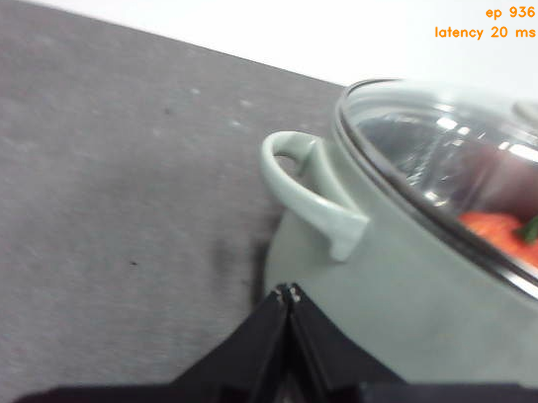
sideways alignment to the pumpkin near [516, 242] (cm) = right by 15
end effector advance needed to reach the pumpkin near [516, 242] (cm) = 15
